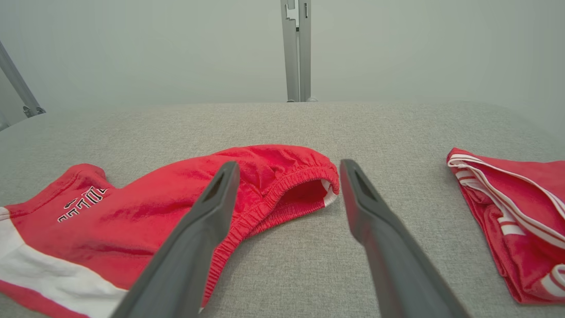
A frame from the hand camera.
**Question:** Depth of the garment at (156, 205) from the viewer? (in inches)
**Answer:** 8.8

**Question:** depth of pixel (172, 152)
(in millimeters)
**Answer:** 363

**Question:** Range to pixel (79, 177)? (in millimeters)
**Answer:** 298

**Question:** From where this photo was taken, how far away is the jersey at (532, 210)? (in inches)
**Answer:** 8.7

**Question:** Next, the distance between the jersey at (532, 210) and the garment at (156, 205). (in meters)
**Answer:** 0.334

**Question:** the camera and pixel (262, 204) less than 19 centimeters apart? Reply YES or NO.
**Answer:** NO

